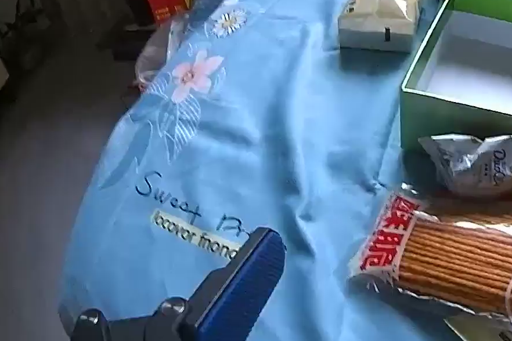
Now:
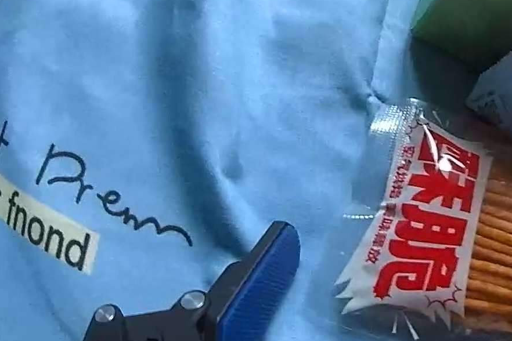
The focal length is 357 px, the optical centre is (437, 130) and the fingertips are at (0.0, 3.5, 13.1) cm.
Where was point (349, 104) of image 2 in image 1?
[365, 189]
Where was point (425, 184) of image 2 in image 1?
[389, 220]
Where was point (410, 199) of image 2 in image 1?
[381, 227]
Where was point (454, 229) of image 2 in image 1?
[397, 238]
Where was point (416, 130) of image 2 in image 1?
[393, 197]
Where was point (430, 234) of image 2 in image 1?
[386, 241]
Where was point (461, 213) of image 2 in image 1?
[401, 231]
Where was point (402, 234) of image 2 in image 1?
[375, 242]
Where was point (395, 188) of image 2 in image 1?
[378, 224]
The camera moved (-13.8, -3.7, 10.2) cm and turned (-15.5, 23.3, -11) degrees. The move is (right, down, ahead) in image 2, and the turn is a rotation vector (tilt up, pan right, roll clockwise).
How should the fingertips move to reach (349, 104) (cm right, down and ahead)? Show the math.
In image 1: (365, 189)
Lens distortion: small
Corrected for the turn = (365, 189) rotated by (15.5, -23.3, 11) degrees = (188, 59)
Disparity in x = 188 - 349 = -161 px
Pixels from centre = 188 - 437 = -249 px
Depth = (focal length * move right - pixels from centre * move ahead) / disparity = (357 * (-13.8) - (-249) * 10.2) / (-161) = (-4926.6 - (-2539.8)) / (-161) = -2386.8 / (-161) = 14.8 cm
Right of the camera = (x - centre x) * depth / focal length = (349 - 437) * 14.8 / 357 = -3.6 cm
Down from the camera = (y - centre y) * depth / focal length = (104 - 130) * 14.8 / 357 = -1.1 cm
From the fingertips = (right, down, depth) - fingertips = (-3.6, -1.1, 14.8) - (0.0, 3.5, 13.1) = (-3.6, -4.6, 1.7) cm
Would the fingertips close on that exact spot? no
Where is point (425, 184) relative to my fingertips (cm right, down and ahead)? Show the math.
In image 1: (389, 220)
Lens distortion: small
Corrected for the turn = (389, 220) rotated by (15.5, -23.3, 11) degrees = (217, 100)
Disparity in x = 217 - 425 = -208 px
Pixels from centre = 217 - 437 = -220 px
Depth = (focal length * move right - pixels from centre * move ahead) / disparity = (357 * (-13.8) - (-220) * 10.2) / (-208) = (-4926.6 - (-2244)) / (-208) = -2682.6 / (-208) = 12.9 cm
Right of the camera = (x - centre x) * depth / focal length = (425 - 437) * 12.9 / 357 = -0.4 cm
Down from the camera = (y - centre y) * depth / focal length = (184 - 130) * 12.9 / 357 = 2.0 cm
From the fingertips = (right, down, depth) - fingertips = (-0.4, 2.0, 12.9) - (0.0, 3.5, 13.1) = (-0.4, -1.5, -0.2) cm
Would the fingertips close on that exact spot? maybe
